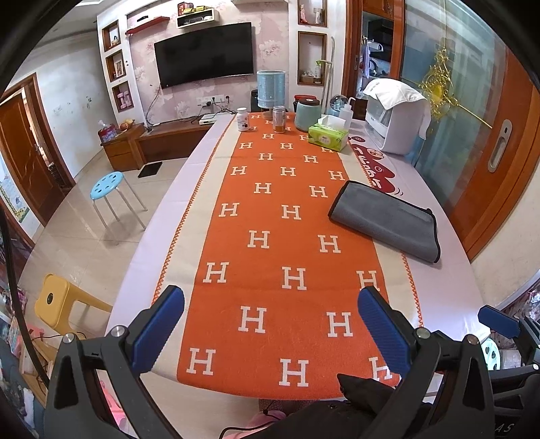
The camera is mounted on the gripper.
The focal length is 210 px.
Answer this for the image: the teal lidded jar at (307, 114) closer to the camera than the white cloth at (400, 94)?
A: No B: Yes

A

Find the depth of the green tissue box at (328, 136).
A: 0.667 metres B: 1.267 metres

A

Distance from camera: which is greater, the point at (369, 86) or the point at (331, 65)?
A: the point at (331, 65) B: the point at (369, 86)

A

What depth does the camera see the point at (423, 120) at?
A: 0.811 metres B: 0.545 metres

B

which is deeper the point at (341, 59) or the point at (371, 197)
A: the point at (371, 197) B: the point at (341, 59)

B

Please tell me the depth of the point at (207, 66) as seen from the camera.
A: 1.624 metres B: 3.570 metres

A

